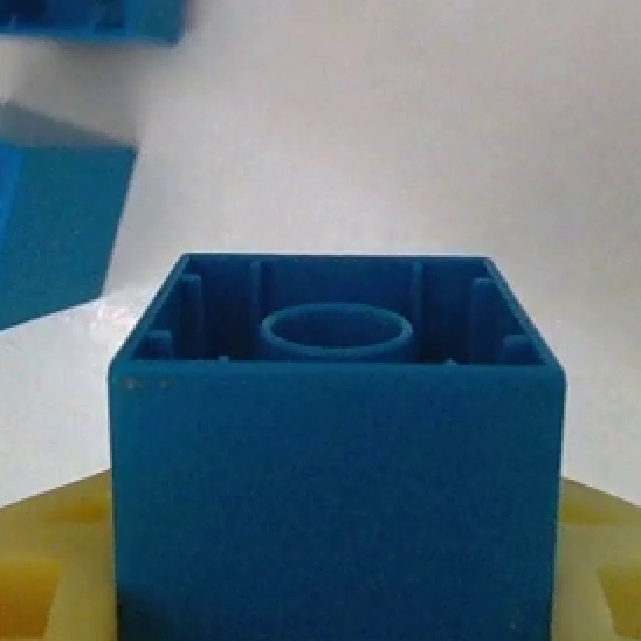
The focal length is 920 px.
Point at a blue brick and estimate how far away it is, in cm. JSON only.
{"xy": [335, 426], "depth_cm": 6.0}
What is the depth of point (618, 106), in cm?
15.2
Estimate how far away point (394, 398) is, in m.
0.059
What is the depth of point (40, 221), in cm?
15.3
